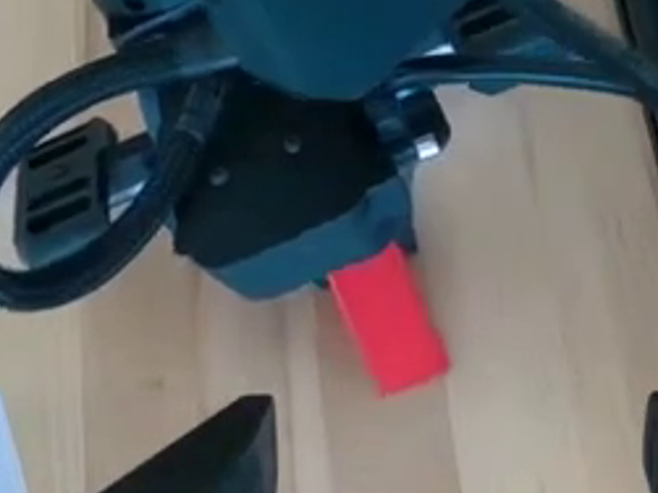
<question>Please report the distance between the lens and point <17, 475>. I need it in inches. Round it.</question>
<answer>13 inches</answer>
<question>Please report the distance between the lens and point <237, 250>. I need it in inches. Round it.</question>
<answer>8 inches</answer>
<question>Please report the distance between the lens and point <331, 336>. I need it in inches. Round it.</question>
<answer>13 inches</answer>
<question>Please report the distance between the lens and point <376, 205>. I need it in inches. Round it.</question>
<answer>8 inches</answer>
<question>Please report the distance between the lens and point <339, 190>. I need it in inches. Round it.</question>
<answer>8 inches</answer>
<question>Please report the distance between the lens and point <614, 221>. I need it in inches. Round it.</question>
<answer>13 inches</answer>
